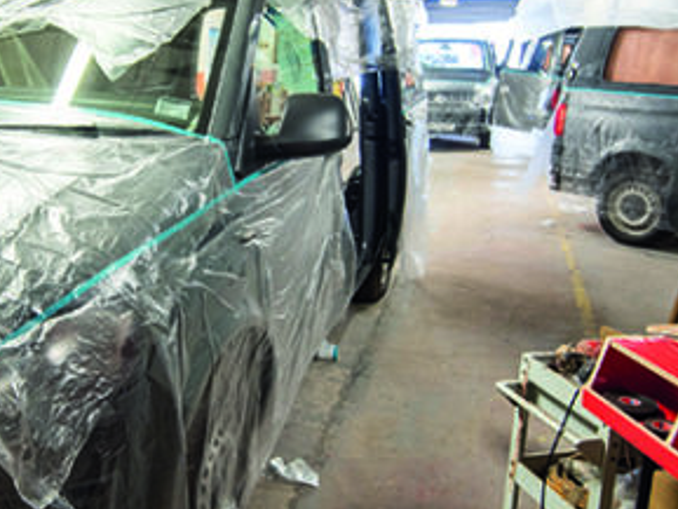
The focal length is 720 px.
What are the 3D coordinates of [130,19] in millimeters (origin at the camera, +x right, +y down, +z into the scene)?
(-599, -671, 1955)

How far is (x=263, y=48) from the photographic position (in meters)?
2.38

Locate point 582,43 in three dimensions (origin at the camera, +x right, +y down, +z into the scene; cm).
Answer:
(192, -175, 637)

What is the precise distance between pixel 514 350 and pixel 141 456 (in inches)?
117

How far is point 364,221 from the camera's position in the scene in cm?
387

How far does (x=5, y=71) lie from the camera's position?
2016 millimetres

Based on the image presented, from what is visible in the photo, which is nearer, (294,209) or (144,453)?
(144,453)

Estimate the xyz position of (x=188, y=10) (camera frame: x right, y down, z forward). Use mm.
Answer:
(-445, -716, 2036)

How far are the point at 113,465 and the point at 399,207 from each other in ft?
10.4

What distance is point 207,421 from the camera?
5.55ft

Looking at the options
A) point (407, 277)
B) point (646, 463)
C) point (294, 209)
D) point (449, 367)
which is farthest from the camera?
point (407, 277)

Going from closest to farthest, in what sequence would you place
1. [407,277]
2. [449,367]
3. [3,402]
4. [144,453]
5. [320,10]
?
[3,402], [144,453], [320,10], [449,367], [407,277]

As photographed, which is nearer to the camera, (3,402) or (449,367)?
(3,402)

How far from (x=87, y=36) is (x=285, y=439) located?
1.76 m

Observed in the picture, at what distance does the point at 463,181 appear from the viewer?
9547 mm

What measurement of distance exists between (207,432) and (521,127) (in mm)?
10146

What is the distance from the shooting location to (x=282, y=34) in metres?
2.75

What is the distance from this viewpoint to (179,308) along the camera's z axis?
1520mm

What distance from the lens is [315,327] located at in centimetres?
276

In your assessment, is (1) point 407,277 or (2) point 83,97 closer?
(2) point 83,97

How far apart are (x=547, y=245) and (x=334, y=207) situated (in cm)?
392

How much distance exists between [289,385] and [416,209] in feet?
8.02

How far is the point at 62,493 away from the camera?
128 centimetres
